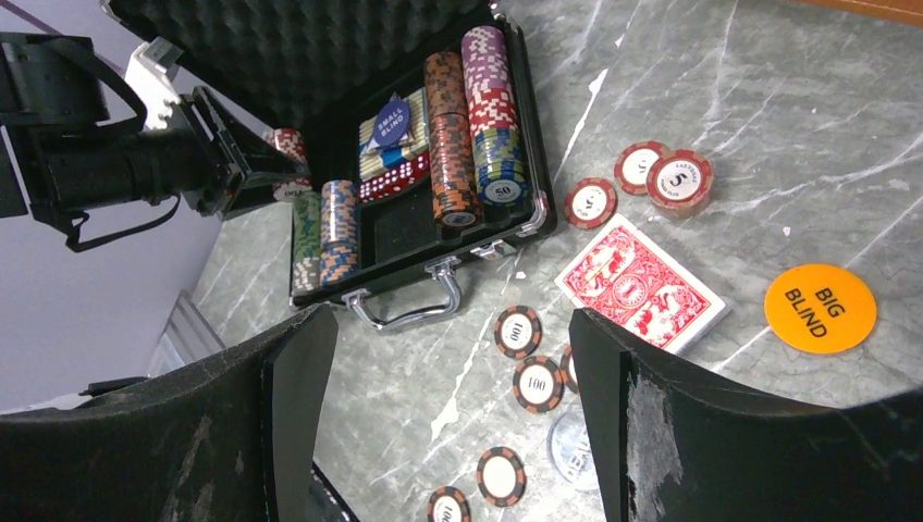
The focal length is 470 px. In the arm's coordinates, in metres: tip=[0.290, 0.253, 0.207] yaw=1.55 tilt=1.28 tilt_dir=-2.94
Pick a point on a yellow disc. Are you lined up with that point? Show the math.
Yellow disc: pixel (822, 309)
Where the gripper would land, going straight down: (642, 372)
Offset right in the image ≈ 0.100 m
Offset up in the image ≈ 0.026 m
Image right, in the arm's axes = (cos(yaw), sin(yaw)) = (cos(1.55), sin(1.55)) = (0.021, 1.000)
Image up, in the arm's axes = (-sin(yaw), cos(yaw)) = (-1.000, 0.021)
Move = offset right * image right + offset up * image up = 0.100 * (0.021, 1.000) + 0.026 * (-1.000, 0.021) = (-0.024, 0.101) m
Goal = tip + move = (0.290, 0.253) + (-0.024, 0.101) = (0.266, 0.354) m
Distance to move = sqrt((-0.024)^2 + 0.101^2) = 0.104 m
Lined up (within 0.02 m)? 0.104 >= 0.02, so no
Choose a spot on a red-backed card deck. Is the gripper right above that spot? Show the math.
Red-backed card deck: pixel (623, 280)
Where the gripper would land, going straight down: (642, 372)
Offset right in the image ≈ 0.001 m
Offset up in the image ≈ 0.056 m
Image right, in the arm's axes = (cos(yaw), sin(yaw)) = (cos(1.55), sin(1.55)) = (0.021, 1.000)
Image up, in the arm's axes = (-sin(yaw), cos(yaw)) = (-1.000, 0.021)
Move = offset right * image right + offset up * image up = 0.001 * (0.021, 1.000) + 0.056 * (-1.000, 0.021) = (-0.056, 0.002) m
Goal = tip + move = (0.290, 0.253) + (-0.056, 0.002) = (0.234, 0.255) m
Distance to move = sqrt((-0.056)^2 + 0.002^2) = 0.056 m
Lined up (within 0.02 m)? 0.056 >= 0.02, so no
